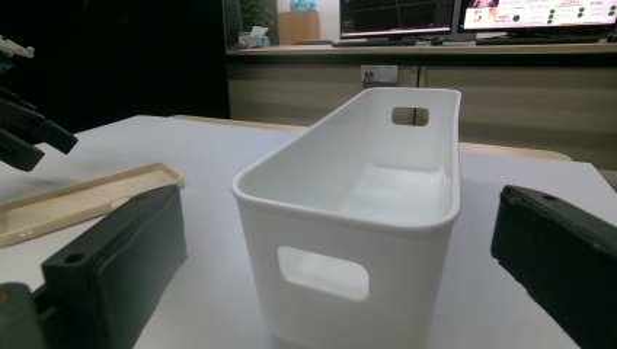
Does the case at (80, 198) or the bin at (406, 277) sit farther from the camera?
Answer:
the case
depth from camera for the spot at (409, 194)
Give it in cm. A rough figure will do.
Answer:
approximately 33 cm
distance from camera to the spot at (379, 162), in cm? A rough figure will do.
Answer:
approximately 39 cm
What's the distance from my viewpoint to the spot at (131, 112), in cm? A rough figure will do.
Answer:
approximately 160 cm
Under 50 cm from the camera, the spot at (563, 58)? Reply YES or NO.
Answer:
NO
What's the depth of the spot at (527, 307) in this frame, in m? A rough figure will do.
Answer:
approximately 0.20 m
